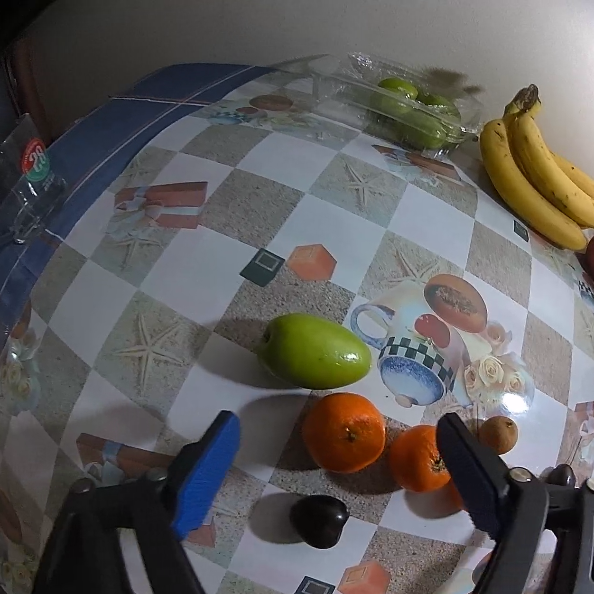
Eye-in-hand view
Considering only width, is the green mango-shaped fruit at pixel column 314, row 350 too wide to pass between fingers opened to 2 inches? nope
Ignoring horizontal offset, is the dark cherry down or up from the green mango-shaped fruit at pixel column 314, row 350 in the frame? down
